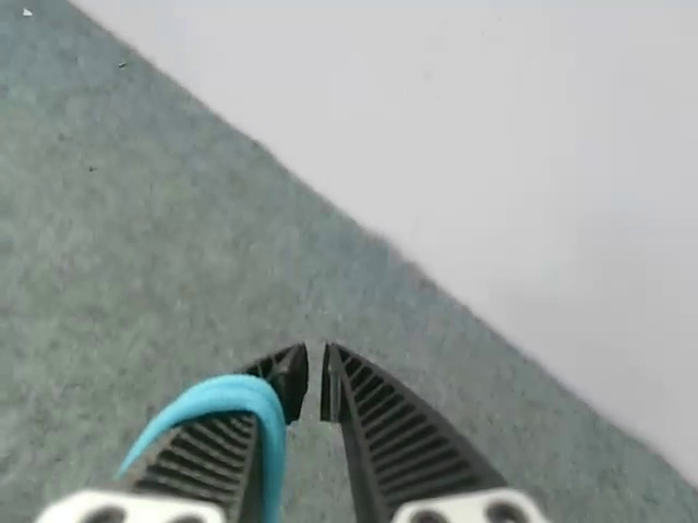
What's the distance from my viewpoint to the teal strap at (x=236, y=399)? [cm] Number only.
10.1
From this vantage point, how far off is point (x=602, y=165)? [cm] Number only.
29.9
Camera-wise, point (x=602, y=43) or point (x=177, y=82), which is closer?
point (x=602, y=43)
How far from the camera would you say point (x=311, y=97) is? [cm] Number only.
36.8
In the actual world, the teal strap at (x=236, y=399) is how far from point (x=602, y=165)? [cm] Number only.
27.6
